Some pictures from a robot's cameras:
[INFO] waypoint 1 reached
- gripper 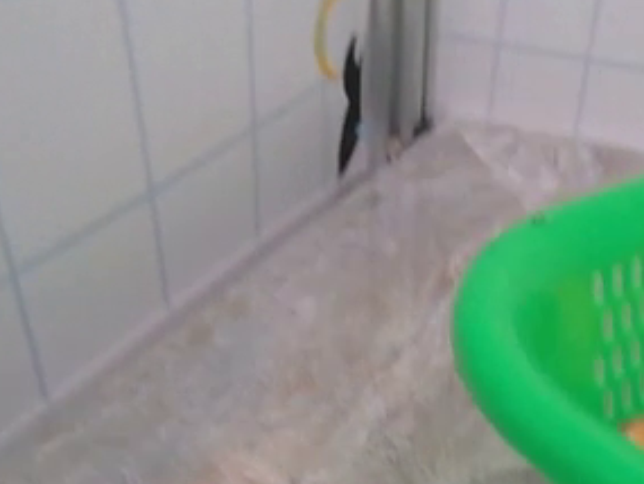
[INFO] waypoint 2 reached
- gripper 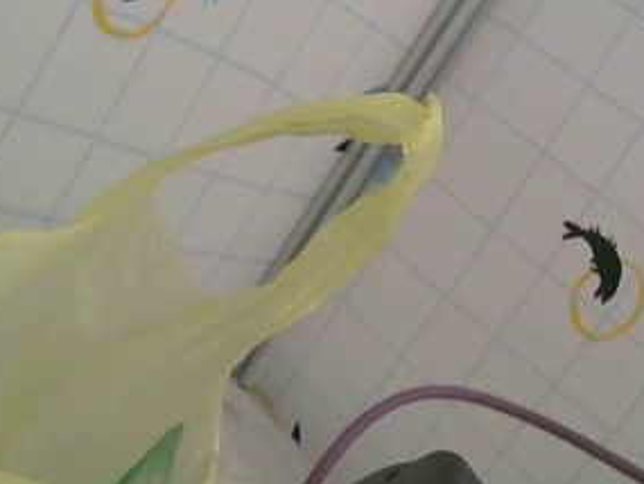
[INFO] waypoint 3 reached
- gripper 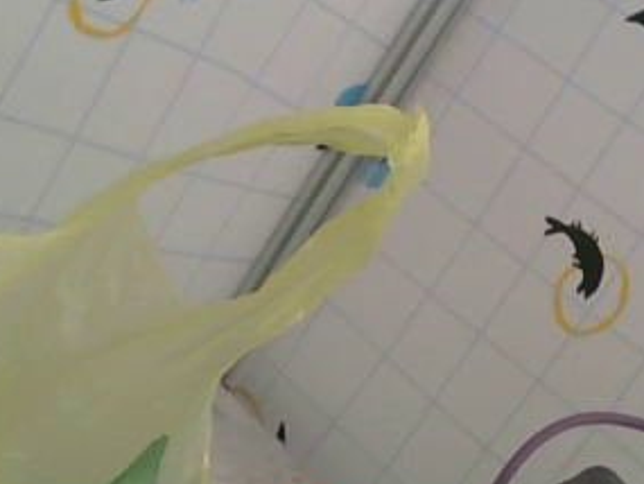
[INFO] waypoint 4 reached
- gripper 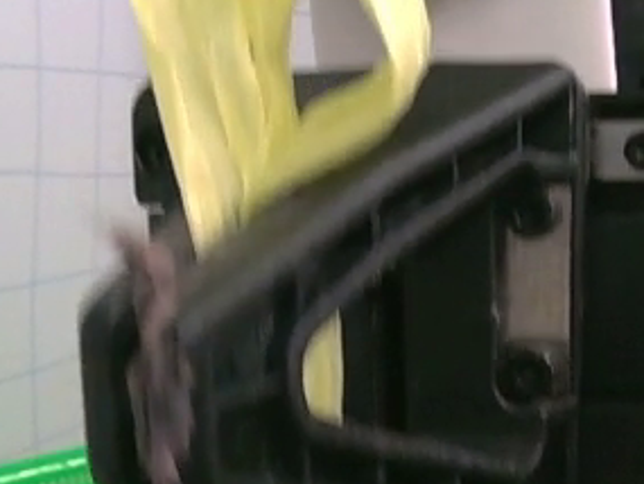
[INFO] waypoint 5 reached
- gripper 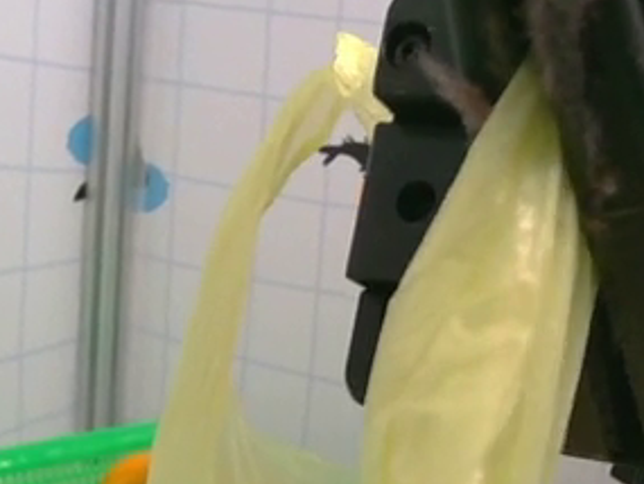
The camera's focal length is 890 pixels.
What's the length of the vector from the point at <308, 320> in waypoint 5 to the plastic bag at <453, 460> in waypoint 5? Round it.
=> Somewhere around 30 in.
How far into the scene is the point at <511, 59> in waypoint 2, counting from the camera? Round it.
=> Maybe 34 in.
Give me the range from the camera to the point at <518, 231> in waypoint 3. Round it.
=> Close to 33 in.
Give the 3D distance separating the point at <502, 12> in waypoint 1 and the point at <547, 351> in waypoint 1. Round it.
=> The distance is about 16 in.
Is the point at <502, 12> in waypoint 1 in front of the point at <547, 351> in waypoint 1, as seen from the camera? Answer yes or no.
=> No.
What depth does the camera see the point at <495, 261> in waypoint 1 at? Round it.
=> Estimated at 8 in.
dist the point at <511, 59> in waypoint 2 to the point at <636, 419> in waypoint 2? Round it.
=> Straight line: 14 in.
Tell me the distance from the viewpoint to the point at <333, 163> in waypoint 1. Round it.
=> Roughly 23 in.
